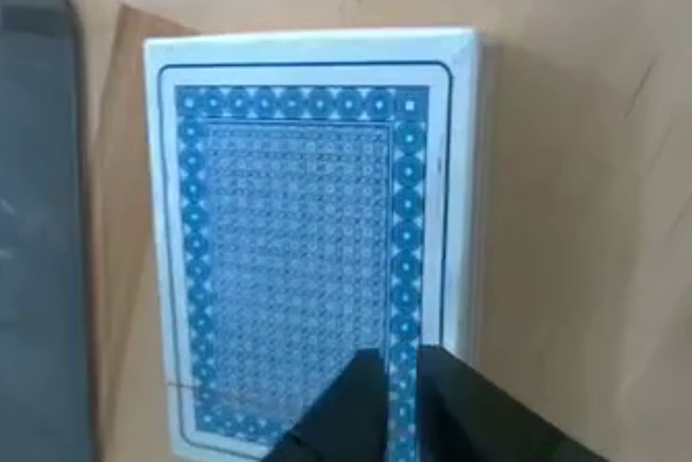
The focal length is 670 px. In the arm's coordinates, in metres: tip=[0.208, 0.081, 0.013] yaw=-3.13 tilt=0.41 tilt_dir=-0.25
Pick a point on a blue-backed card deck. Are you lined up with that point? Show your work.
Blue-backed card deck: at (315, 233)
Spot straight below the gripper: (425, 345)
Error right in the picture ≈ -0.022 m
Error up in the picture ≈ 0.019 m
Picture right, in the arm's axes = (cos(yaw), sin(yaw)) = (cos(-3.13), sin(-3.13)) = (-1.000, -0.012)
Picture up, in the arm's axes = (-sin(yaw), cos(yaw)) = (0.012, -1.000)
Move = error right × picture right + error up × picture up = -0.022 × (-1.000, -0.012) + 0.019 × (0.012, -1.000) = (0.022, -0.019) m
New position = tip + move = (0.208, 0.081) + (0.022, -0.019) = (0.230, 0.062) m
Distance to move = √(0.022² + (-0.019)²) = 0.029 m
Lined up (within 0.02 m)? 0.029 ≥ 0.02, so no
